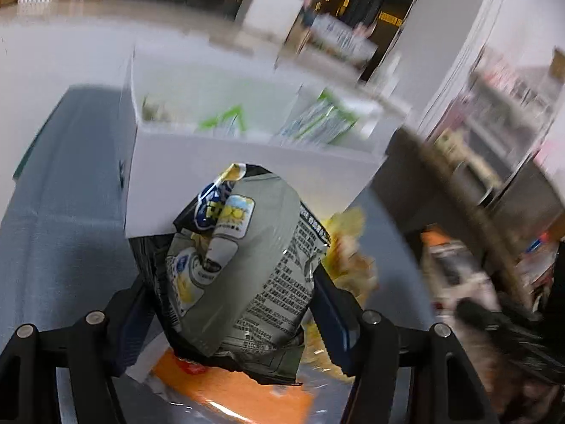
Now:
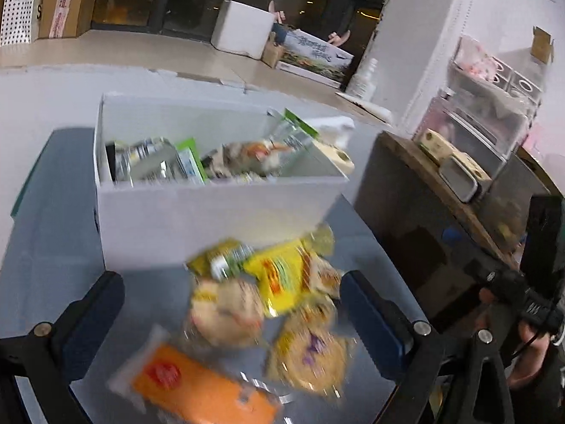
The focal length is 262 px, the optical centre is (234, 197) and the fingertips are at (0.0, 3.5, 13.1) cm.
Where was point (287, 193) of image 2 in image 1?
[329, 163]
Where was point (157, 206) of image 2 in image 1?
[199, 157]
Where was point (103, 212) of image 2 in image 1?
[140, 158]
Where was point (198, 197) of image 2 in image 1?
[246, 152]
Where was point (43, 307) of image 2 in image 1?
[47, 271]
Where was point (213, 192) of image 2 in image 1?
[259, 149]
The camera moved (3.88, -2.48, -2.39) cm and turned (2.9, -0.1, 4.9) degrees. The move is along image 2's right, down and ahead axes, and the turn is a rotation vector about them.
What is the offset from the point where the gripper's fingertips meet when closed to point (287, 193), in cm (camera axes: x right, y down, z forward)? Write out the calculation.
Same point in image 1: (329, 163)
Lens distortion: too large to triangulate
Depth ≈ 27.2 cm
Right of the camera = (x − centre x) × depth ÷ focal length = (287 − 234) × 27.2 ÷ 262 = 5.5 cm
Down from the camera = (y − centre y) × depth ÷ focal length = (193 − 197) × 27.2 ÷ 262 = -0.4 cm
From the fingertips = (right, down, depth) − fingertips = (5.5, -0.4, 27.2) − (0.0, 3.5, 13.1) = (5.5, -3.9, 14.1) cm
Between the fingers? no
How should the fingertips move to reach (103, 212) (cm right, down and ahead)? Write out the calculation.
Same point in image 1: (140, 158)
Lens distortion: too large to triangulate
Depth ≈ 19.4 cm
Right of the camera ≈ -10.6 cm
Down from the camera ≈ 1.3 cm
From the fingertips = (right, down, depth) − fingertips = (-10.6, 1.3, 19.4) − (0.0, 3.5, 13.1) = (-10.6, -2.2, 6.3) cm
Between the fingers? no
